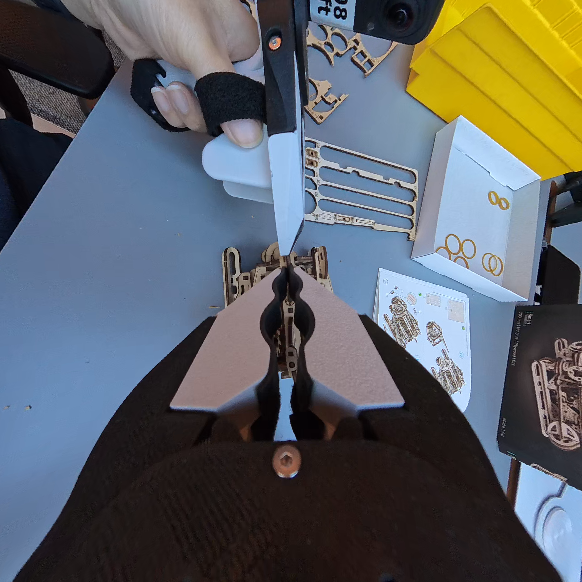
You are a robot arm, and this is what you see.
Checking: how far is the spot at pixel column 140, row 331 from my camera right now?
0.196m
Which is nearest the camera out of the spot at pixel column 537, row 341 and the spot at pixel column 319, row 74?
the spot at pixel column 319, row 74
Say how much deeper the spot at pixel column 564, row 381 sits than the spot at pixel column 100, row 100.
0.084m
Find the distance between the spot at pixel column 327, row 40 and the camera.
0.275m
